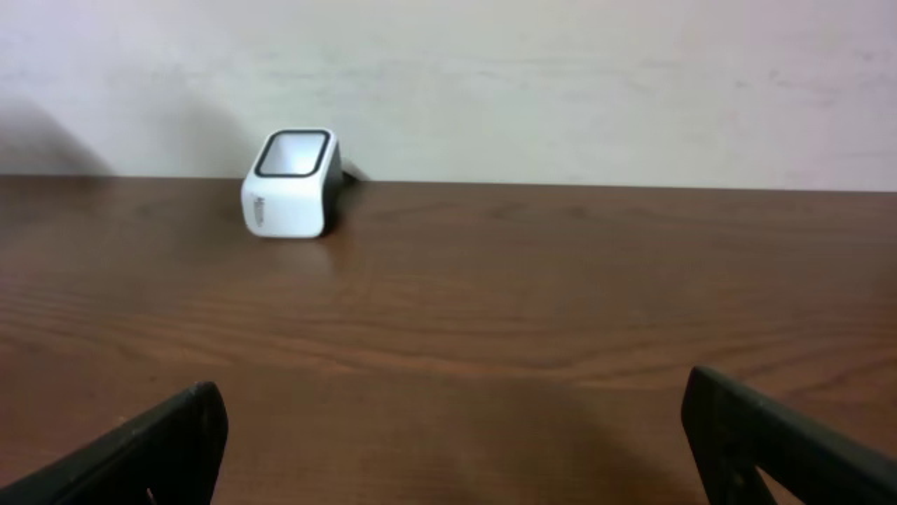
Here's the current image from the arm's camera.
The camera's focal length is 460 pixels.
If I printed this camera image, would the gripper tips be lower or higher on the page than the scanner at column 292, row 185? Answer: Lower.
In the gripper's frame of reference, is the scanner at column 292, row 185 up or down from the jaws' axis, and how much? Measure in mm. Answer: Down: 61 millimetres.
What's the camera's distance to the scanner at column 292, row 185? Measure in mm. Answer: About 463 millimetres.
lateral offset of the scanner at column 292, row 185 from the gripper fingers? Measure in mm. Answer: Left: 158 millimetres.
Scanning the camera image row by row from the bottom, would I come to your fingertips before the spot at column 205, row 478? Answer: No.
